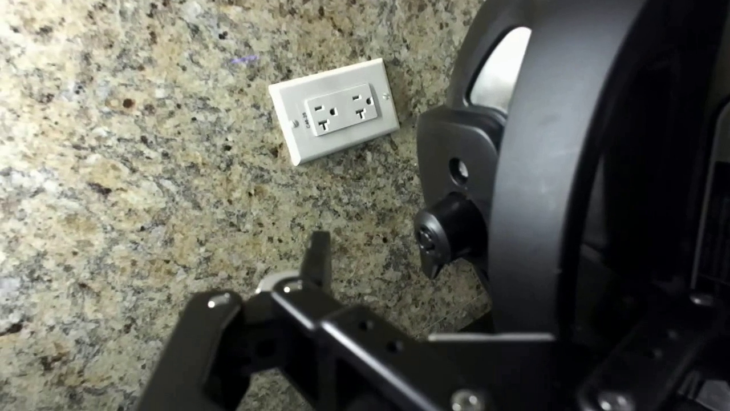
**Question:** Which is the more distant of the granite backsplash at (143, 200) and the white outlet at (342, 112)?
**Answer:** the white outlet

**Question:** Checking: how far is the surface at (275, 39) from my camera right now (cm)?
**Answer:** 36.4 cm

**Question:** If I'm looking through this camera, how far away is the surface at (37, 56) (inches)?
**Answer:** 11.2 in

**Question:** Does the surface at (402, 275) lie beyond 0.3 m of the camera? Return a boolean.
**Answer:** true

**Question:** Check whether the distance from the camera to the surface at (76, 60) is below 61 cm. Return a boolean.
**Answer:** true

